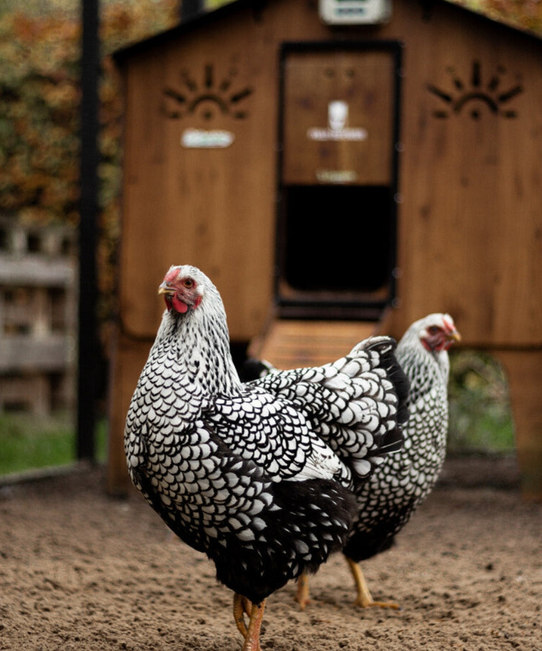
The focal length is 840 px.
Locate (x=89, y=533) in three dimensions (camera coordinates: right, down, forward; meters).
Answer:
(-0.90, 1.03, 4.17)

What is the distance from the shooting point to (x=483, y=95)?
4806 mm

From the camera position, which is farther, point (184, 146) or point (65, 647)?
point (184, 146)

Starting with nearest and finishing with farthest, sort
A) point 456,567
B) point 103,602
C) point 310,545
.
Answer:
point 310,545 → point 103,602 → point 456,567

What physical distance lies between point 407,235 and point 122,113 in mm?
1865

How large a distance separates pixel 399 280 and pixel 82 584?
2490 millimetres

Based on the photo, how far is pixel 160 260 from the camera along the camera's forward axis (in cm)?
498

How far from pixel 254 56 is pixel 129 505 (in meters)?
2.73

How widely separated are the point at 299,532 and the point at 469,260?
2837 millimetres

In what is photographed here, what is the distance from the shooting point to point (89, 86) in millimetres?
5764

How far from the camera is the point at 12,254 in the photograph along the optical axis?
24.7 feet

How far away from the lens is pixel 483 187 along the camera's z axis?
4.79m

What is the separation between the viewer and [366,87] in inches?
190

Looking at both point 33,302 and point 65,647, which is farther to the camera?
point 33,302

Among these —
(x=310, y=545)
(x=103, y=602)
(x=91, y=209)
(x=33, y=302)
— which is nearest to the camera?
(x=310, y=545)

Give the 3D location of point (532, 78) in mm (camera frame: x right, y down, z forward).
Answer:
(1496, -1414, 4787)

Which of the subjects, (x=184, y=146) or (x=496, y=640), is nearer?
(x=496, y=640)

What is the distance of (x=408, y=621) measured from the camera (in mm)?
2900

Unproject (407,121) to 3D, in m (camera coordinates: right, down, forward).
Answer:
(0.79, -1.18, 4.83)

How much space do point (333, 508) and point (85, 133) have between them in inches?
160

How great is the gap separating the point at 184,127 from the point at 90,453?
244cm

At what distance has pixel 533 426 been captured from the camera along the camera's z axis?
4846mm

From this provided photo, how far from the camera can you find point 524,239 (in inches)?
188
